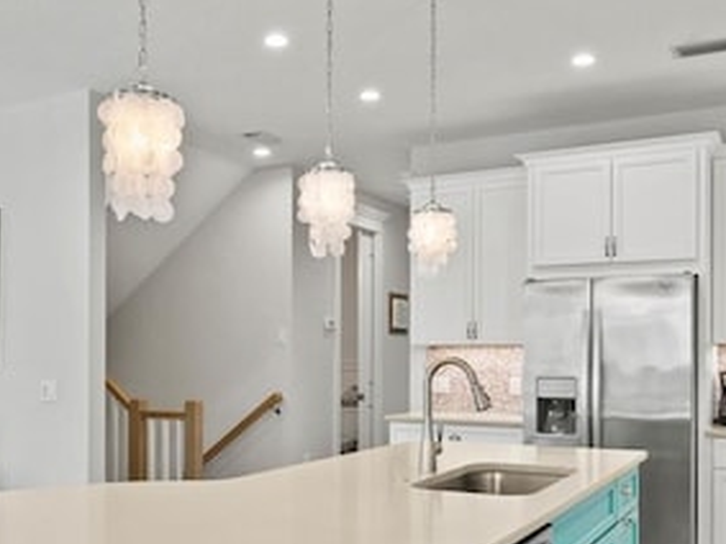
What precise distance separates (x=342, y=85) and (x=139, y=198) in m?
2.58

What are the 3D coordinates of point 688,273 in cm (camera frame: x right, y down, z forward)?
(173, 2, 460)

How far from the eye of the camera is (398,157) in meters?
6.43

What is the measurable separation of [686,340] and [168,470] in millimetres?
3260

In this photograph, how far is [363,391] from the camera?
7725 millimetres

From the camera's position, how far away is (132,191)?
90.3 inches

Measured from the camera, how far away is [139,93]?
2308mm

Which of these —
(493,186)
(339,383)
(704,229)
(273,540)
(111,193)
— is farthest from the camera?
(339,383)

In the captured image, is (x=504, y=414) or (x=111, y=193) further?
(x=504, y=414)

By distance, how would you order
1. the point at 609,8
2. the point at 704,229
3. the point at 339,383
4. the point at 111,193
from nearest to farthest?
1. the point at 111,193
2. the point at 609,8
3. the point at 704,229
4. the point at 339,383

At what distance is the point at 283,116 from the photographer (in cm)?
532

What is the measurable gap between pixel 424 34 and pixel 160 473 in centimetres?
323

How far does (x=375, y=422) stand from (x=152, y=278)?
2406 millimetres

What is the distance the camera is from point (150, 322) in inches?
280

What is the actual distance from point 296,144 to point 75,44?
2.10 m

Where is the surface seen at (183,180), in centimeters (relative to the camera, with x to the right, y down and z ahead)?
(-131, -65, 623)

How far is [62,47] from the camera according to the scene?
4178 millimetres

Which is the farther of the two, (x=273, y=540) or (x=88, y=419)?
(x=88, y=419)

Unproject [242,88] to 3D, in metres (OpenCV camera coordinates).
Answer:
(-0.67, -0.99, 4.77)

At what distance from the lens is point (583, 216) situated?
16.1ft

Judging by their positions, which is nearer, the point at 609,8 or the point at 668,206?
the point at 609,8

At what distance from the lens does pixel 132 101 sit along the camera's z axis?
7.52ft

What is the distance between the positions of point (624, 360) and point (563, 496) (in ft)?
7.94
